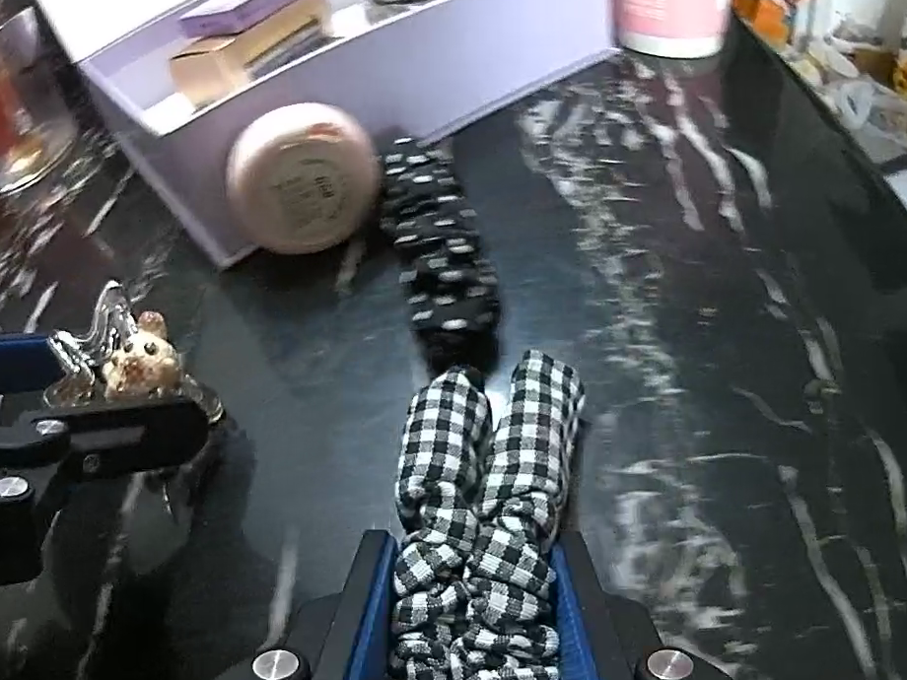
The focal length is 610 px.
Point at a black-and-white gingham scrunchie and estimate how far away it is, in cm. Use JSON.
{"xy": [476, 646], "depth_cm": 9.9}
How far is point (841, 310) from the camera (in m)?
0.159
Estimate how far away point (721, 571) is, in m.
0.122
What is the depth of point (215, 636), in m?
0.128
